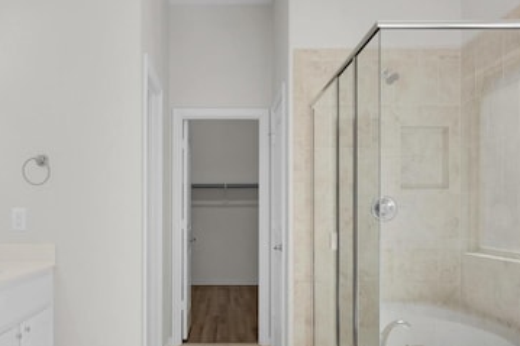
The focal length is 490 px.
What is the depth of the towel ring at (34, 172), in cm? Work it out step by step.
Edge pixels: (37, 154), (37, 186)
Real size ≈ 17.5 cm
Size in pixels = 186 - 154 = 32 px
Distance = focal length * real size / size in pixels = 490 * 17.5 / 32 = 268.0 cm
